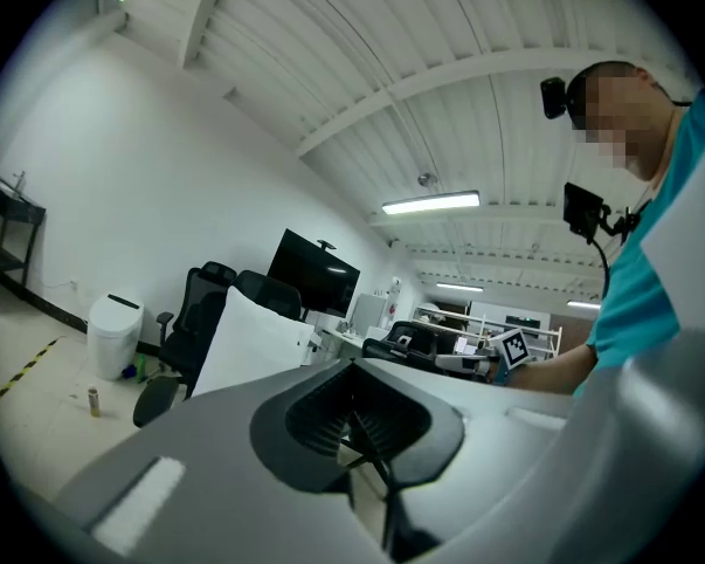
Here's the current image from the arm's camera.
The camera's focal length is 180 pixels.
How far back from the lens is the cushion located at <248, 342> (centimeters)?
About 56.4cm
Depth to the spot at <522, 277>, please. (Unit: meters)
About 3.155m
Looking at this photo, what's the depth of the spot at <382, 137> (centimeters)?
About 154.5cm
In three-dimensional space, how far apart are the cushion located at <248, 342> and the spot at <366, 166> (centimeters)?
About 232.5cm
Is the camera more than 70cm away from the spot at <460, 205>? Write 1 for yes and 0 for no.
1
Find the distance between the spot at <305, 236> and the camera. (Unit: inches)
About 88.9in
